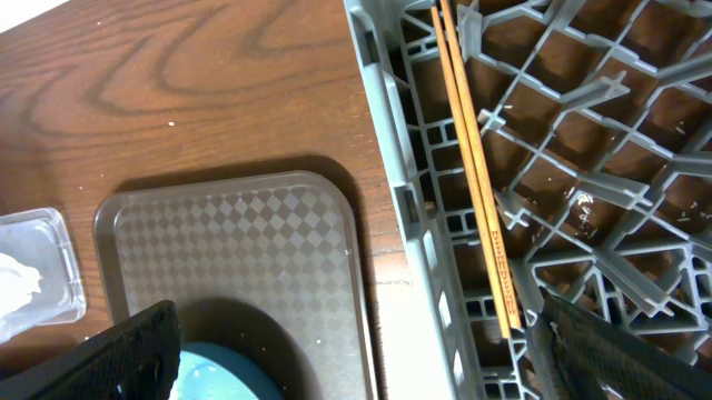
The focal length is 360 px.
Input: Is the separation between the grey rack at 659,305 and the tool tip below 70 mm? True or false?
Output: false
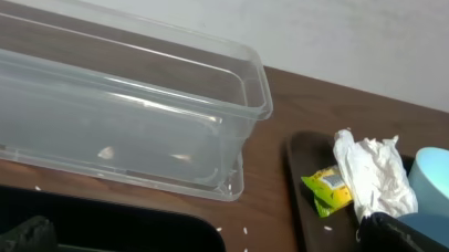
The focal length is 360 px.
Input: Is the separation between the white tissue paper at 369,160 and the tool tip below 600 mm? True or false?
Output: true
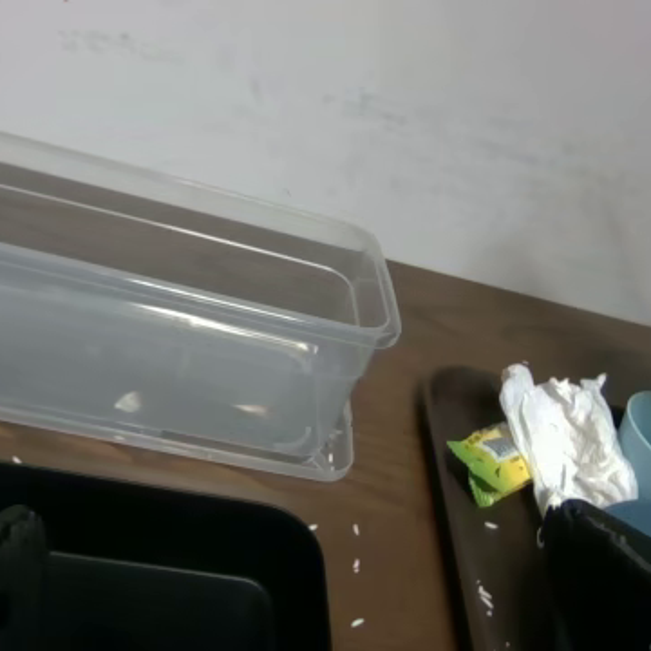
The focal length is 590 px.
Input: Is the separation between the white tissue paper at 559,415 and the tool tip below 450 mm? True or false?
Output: true
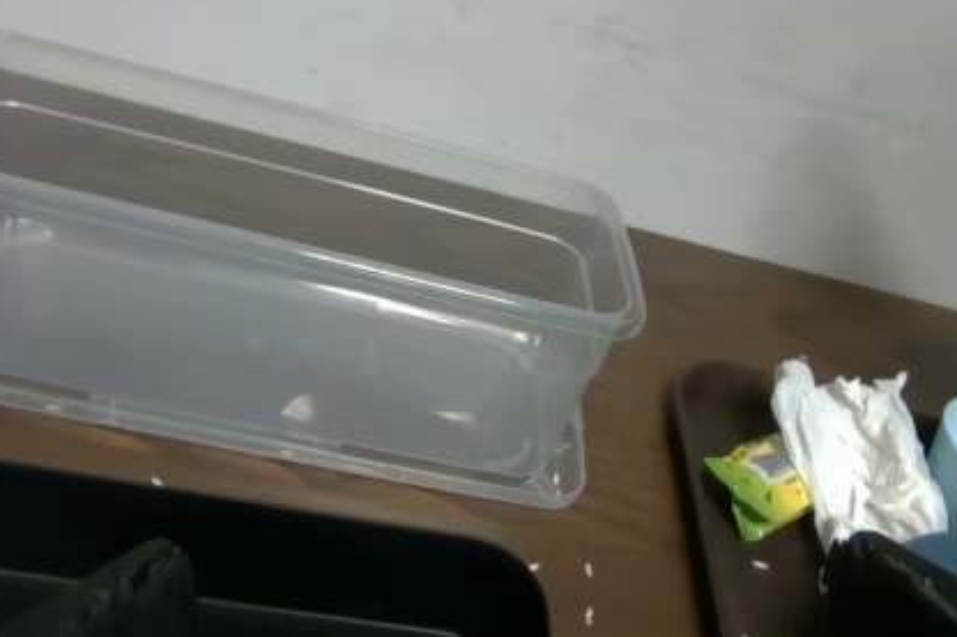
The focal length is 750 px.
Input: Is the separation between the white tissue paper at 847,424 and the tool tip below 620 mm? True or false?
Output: true
